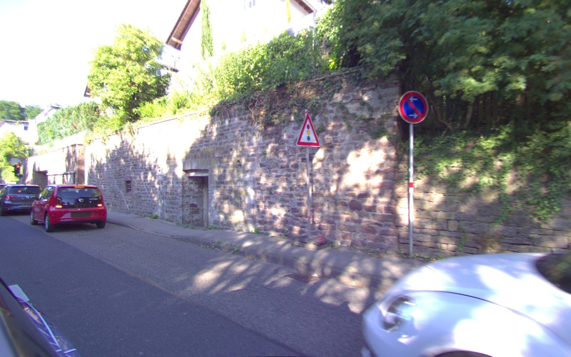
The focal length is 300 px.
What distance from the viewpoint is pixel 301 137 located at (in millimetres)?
6420

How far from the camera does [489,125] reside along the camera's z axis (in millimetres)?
5587

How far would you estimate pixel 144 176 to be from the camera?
12.6 metres

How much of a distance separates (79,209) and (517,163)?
1116cm

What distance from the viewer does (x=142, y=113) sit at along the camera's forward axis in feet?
44.9

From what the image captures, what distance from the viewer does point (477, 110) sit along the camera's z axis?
5703 millimetres

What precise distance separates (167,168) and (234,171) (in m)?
3.84

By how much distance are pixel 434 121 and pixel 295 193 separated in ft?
11.3

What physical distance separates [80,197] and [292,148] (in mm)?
7094

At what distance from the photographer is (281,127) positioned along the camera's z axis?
7.74 metres

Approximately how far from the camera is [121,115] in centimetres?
1347

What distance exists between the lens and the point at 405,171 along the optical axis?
19.5 feet

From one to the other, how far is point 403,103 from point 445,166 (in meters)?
1.36

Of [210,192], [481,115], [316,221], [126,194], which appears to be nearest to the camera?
[481,115]

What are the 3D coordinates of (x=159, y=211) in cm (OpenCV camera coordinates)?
(-479, 131, 1172)

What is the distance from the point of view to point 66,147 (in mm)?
20846

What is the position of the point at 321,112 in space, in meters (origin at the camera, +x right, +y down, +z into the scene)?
(0.93, -1.48, 6.88)

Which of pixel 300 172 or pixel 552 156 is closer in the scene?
pixel 552 156

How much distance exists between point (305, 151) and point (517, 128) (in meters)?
3.98

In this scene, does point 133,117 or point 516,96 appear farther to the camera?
point 133,117

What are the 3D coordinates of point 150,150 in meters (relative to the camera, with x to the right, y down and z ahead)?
(-5.42, -1.07, 12.32)

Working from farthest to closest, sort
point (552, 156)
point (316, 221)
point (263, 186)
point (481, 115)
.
point (263, 186), point (316, 221), point (481, 115), point (552, 156)

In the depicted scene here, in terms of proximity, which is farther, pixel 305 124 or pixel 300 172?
pixel 300 172
